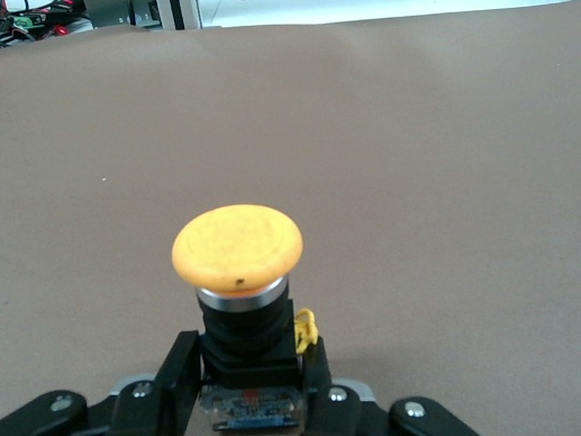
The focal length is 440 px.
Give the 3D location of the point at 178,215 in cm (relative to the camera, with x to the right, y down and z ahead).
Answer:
(-6.6, -0.2, 25.4)

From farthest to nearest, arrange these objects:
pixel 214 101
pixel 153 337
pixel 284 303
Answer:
pixel 214 101
pixel 153 337
pixel 284 303

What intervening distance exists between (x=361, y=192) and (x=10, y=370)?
19.7 cm

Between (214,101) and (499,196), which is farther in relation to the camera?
(214,101)

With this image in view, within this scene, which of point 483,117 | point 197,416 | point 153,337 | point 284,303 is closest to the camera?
point 284,303

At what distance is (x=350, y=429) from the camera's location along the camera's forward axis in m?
0.101

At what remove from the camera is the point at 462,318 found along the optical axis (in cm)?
18.9

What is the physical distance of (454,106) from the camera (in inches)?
13.18

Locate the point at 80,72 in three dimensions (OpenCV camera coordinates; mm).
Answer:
(-216, -150, 438)

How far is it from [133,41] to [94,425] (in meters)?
0.487

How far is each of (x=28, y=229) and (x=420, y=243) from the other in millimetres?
223

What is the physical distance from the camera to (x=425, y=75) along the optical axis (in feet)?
1.243

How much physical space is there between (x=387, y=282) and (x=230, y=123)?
0.190m

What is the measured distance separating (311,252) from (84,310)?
0.114m

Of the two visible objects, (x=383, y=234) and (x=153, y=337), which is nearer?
(x=153, y=337)

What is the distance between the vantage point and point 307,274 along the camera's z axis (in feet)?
0.700

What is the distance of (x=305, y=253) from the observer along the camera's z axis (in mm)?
224

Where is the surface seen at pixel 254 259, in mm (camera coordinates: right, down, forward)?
(-10, 11, 115)

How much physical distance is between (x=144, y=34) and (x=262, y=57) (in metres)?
0.183

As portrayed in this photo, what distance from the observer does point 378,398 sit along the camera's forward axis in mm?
164

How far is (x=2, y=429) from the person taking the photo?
9.9cm

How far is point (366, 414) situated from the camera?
119 millimetres

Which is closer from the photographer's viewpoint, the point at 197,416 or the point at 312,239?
the point at 197,416
